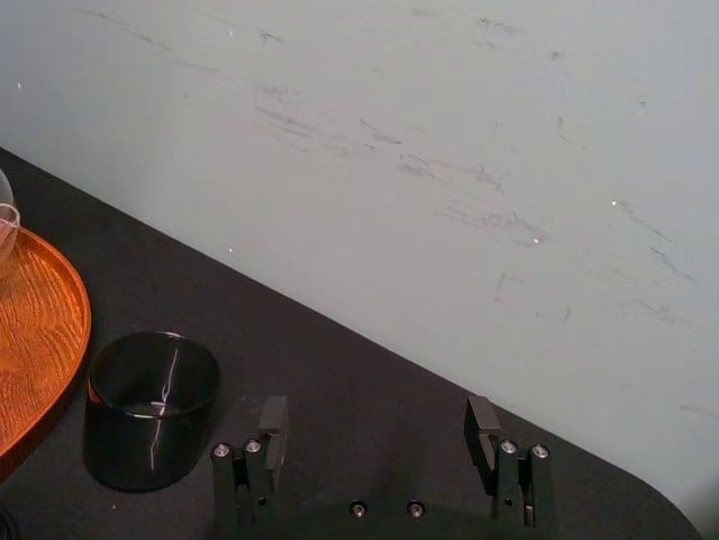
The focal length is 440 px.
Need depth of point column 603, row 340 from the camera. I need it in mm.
Approx. 376 millimetres
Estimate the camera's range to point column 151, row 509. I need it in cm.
Approx. 23.4 centimetres
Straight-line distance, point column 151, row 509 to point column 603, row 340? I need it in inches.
Approx. 14.0 inches
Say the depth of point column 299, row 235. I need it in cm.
Approx. 43.2 centimetres
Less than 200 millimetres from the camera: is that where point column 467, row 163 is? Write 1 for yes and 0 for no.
0
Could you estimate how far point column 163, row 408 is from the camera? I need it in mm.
Approx. 283 millimetres
